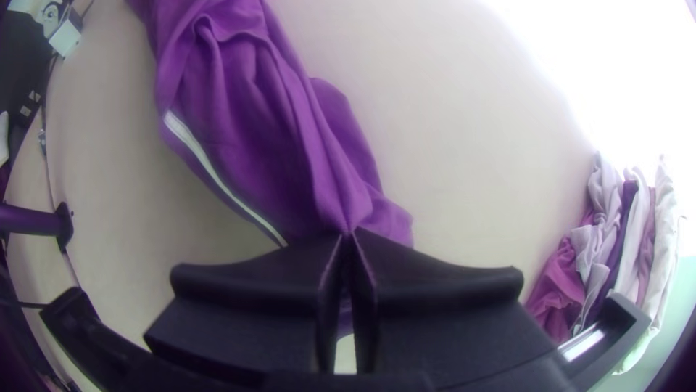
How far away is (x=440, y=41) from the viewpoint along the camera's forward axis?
26.3cm

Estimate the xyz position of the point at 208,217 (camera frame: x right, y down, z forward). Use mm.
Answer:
(-116, 42, 180)

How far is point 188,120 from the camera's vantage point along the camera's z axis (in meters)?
0.130

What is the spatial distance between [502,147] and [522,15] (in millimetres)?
336

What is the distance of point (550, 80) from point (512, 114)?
16.0 cm

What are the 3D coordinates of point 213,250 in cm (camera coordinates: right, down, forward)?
(-11.1, 6.9, 17.5)

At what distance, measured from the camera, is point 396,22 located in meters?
0.258

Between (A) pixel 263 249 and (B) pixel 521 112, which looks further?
(B) pixel 521 112

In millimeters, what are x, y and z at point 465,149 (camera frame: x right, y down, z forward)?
(118, -16, 232)

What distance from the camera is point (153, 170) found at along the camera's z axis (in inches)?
7.04

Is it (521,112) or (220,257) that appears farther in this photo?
(521,112)

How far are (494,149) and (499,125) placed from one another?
0.109 feet

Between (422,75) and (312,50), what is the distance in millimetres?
117

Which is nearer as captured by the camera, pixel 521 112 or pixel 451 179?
pixel 451 179

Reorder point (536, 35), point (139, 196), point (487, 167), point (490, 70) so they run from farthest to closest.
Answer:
point (536, 35), point (490, 70), point (487, 167), point (139, 196)

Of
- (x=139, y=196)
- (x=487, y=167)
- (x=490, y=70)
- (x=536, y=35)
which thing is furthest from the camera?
(x=536, y=35)

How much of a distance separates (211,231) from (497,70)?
1.218 ft

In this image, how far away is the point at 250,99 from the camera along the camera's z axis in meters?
0.131

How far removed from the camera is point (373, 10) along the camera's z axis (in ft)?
0.845

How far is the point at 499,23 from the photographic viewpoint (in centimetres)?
30.3

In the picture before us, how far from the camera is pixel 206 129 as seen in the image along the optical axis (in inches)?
5.04

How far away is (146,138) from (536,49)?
576 mm

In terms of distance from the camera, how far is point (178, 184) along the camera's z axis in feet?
0.593
